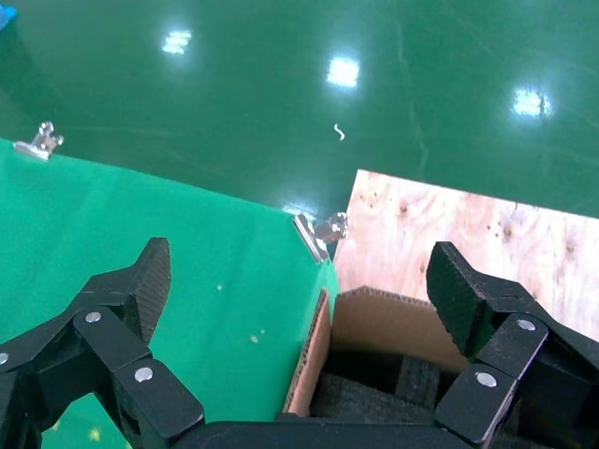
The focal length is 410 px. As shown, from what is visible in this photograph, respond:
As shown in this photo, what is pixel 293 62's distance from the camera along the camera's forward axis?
65.4 cm

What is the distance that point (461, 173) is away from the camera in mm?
555

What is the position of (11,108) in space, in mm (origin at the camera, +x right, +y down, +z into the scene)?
(-495, -199, 672)

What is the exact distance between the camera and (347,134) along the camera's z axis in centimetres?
59.4

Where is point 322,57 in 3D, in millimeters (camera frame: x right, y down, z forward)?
(36, -265, 652)

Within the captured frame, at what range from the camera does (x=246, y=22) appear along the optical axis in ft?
2.285

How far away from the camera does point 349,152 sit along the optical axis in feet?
1.909

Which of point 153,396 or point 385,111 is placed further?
point 385,111

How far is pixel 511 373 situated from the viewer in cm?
8.5

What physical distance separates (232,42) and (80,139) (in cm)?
29.7

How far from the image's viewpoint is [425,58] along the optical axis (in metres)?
0.634

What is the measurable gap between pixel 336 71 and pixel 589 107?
1.155 ft

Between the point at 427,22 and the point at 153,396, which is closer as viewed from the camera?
the point at 153,396

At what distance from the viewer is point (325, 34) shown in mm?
670

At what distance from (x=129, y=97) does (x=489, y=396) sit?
2.300ft

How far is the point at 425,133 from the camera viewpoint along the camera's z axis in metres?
0.583

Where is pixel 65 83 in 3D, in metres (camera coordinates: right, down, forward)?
(-0.405, -0.244, 0.681)

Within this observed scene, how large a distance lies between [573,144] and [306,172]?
1.162ft

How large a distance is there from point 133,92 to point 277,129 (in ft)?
0.851

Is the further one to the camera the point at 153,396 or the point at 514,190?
the point at 514,190

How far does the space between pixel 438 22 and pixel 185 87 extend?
41.5 cm
